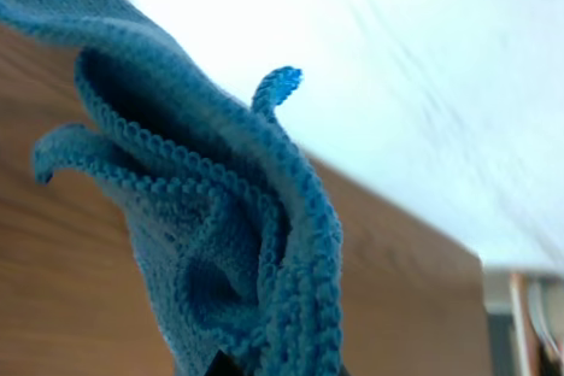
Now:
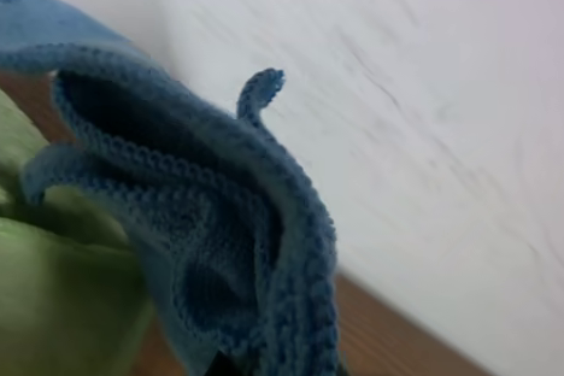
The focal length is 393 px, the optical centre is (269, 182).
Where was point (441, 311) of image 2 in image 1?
[290, 106]
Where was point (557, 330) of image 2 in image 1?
[404, 116]
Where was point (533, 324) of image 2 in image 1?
[381, 111]
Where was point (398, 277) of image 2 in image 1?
[233, 66]
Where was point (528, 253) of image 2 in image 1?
[355, 11]
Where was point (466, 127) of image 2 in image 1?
out of view
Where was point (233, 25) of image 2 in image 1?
out of view
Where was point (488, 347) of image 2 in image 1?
[347, 146]
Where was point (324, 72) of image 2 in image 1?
out of view
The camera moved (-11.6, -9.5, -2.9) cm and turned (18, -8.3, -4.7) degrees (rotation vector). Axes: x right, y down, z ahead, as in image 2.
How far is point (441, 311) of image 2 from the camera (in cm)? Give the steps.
Same point in image 1: (290, 106)
Lens distortion: small
Without the rotation = (290, 106) rotated by (-18, 8.3, 4.7) degrees = (349, 235)
Parallax in x = 349 − 441 = -92 px
Pixels from centre = 349 − 269 = 80 px
Depth = (focal length × move right − pixels from centre × move ahead) / parallax = (393 × (-11.6) − 80 × (-2.9)) / (-92) = (-4558.8 − (-232)) / (-92) = -4326.8 / (-92) = 47.0 cm
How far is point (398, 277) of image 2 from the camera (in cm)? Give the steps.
Same point in image 1: (233, 66)
Lens distortion: small
Without the rotation = (233, 66) rotated by (-18, 8.3, 4.7) degrees = (295, 193)
Parallax in x = 295 − 398 = -103 px
Pixels from centre = 295 − 269 = 26 px
Depth = (focal length × move right − pixels from centre × move ahead) / parallax = (393 × (-11.6) − 26 × (-2.9)) / (-103) = (-4558.8 − (-75.4)) / (-103) = -4483.4 / (-103) = 43.5 cm
